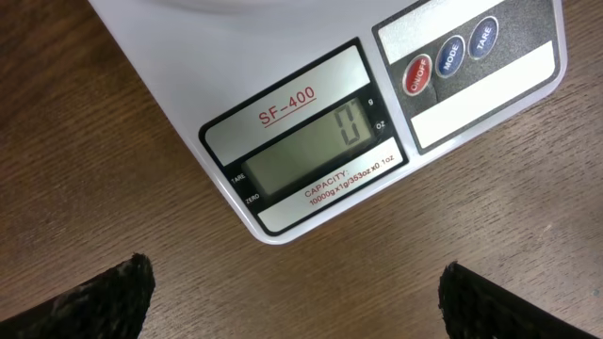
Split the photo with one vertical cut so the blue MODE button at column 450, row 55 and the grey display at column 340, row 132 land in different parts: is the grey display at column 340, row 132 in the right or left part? Left
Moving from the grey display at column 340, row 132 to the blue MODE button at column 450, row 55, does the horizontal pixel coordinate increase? Yes
